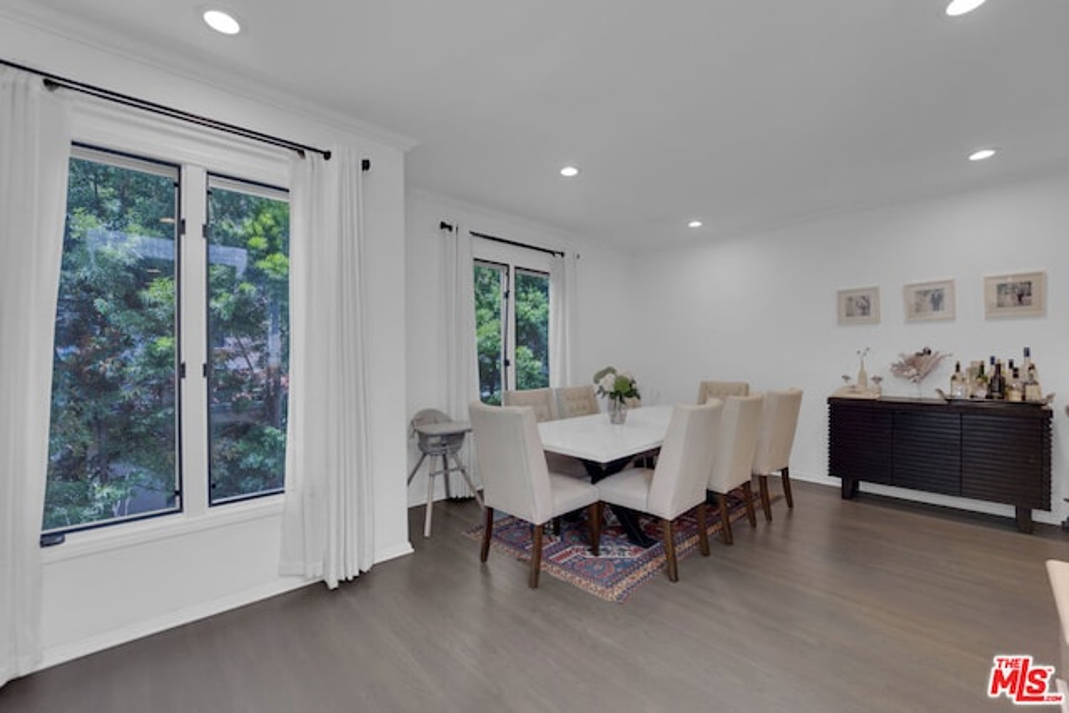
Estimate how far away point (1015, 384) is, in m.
3.463
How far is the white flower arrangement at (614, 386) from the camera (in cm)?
343.8
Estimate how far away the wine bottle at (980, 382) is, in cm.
364.9
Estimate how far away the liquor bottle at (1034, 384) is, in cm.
340.2
